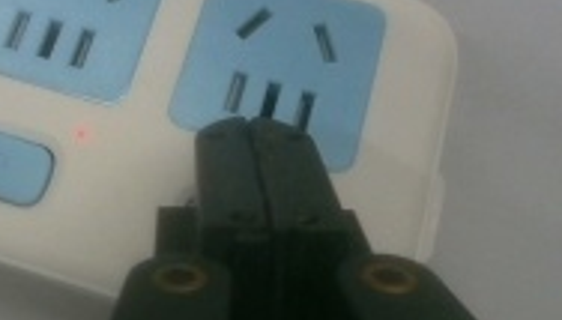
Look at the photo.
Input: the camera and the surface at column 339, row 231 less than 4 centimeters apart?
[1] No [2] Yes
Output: [1]
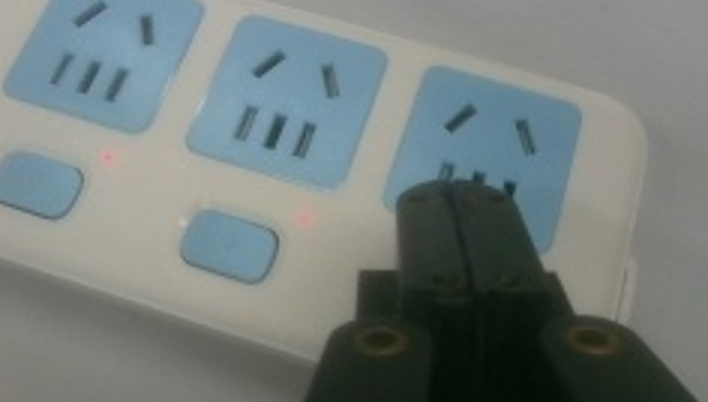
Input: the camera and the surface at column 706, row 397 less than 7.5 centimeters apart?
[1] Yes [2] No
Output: [2]
